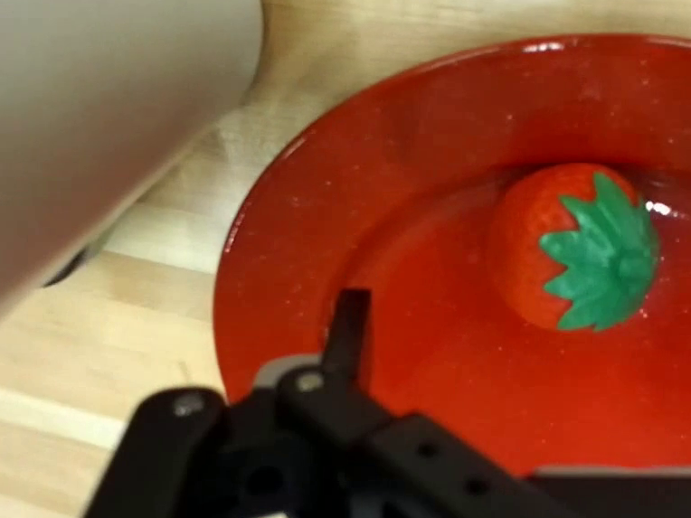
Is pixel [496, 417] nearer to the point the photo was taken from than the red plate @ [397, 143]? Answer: no
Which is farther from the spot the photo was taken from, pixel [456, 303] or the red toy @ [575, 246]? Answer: pixel [456, 303]
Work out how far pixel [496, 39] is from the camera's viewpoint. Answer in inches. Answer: 6.9
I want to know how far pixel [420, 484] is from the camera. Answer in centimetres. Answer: 8.3
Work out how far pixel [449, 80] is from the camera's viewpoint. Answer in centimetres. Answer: 15.6
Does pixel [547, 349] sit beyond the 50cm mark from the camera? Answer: no
